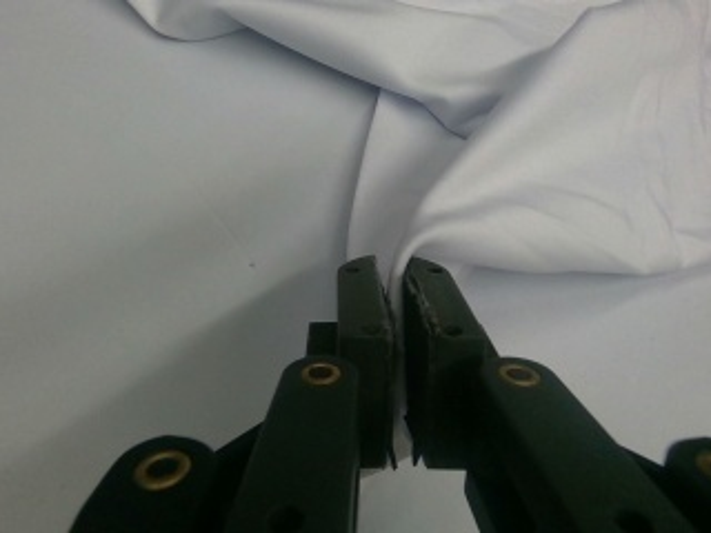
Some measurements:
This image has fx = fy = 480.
Input: Let me know the depth of the cloth @ [398, 249]. Answer in cm.
Output: 11.6
Input: Measured from the camera, is the surface at [165, 207] farther than the surface at [7, 418]? Reply YES or NO.
Output: YES
Input: I want to know how far the cloth @ [398, 249] is from the surface at [258, 123]. Answer in cm.
Output: 7.4
Input: Camera-to-surface at [147, 98] range? Answer in cm.
Output: 15.4
Input: Find the depth of the surface at [258, 123]. Answer in cm.
Output: 15.8
Input: How far does the surface at [436, 163] lie from the point of view of this shot? Answer in cm.
Output: 16.1
Input: What's the camera depth reading for the surface at [529, 303]? Answer in cm.
Output: 14.4
Input: dist the surface at [165, 207] to the surface at [147, 98]? Answer in cm.
Output: 4.3
